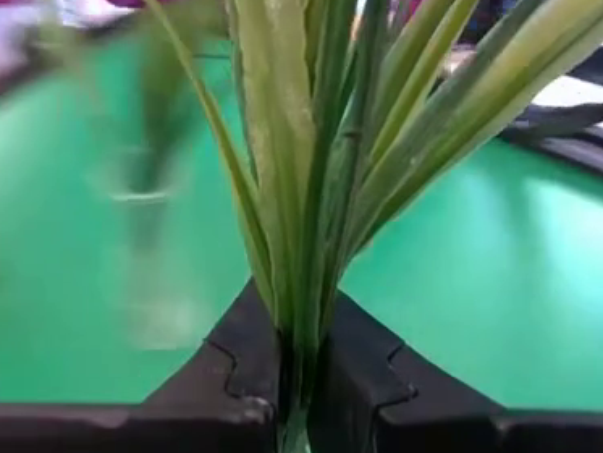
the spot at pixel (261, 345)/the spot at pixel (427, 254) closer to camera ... The spot at pixel (261, 345).
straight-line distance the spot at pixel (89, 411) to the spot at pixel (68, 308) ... 37.2 centimetres.
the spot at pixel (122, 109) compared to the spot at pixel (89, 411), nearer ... The spot at pixel (89, 411).
